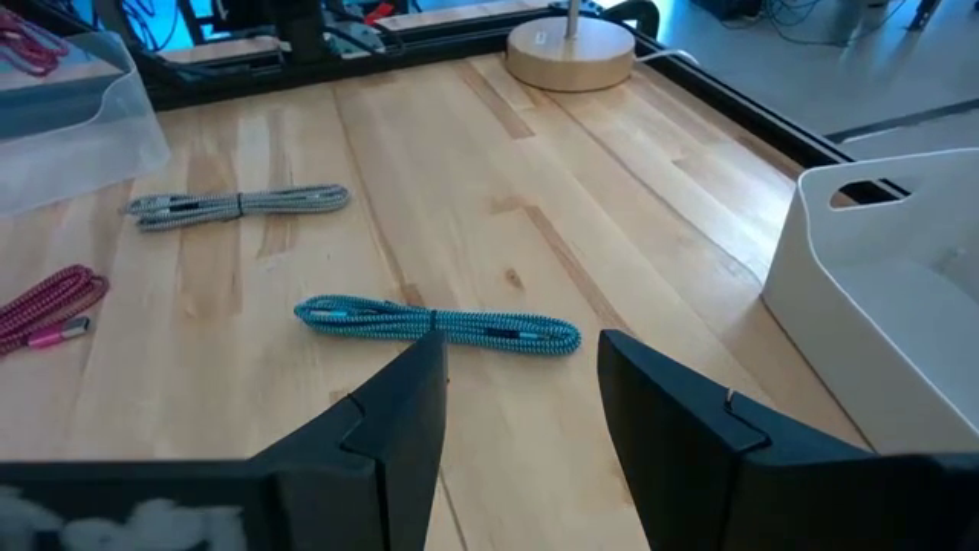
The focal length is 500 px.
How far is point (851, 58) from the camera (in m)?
2.712
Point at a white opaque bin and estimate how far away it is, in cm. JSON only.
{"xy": [872, 285], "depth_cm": 31.7}
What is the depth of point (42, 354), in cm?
29.9
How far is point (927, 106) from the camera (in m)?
2.335
